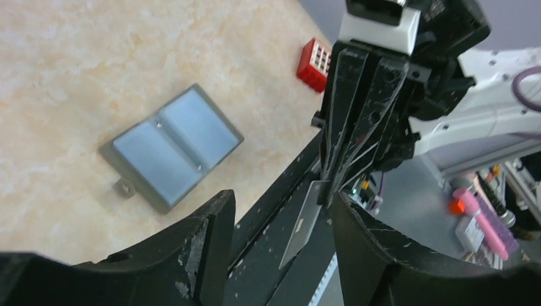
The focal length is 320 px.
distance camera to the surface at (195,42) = 19.6 inches
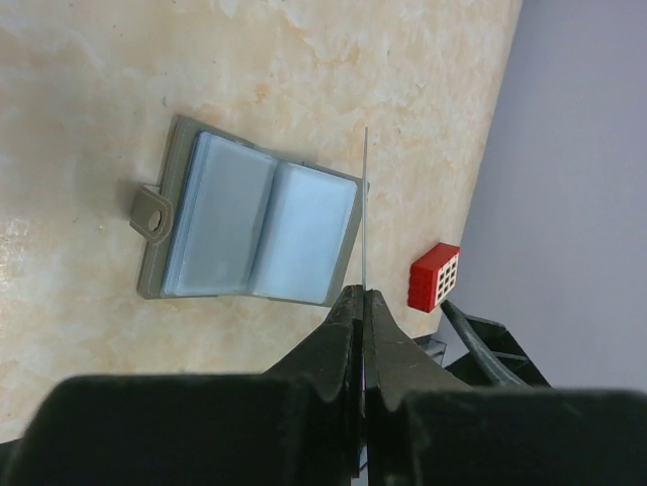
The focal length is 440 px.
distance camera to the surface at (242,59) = 10.7 inches
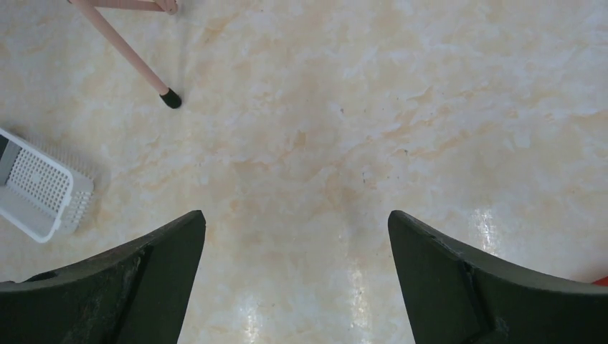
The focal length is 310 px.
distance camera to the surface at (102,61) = 19.1 inches
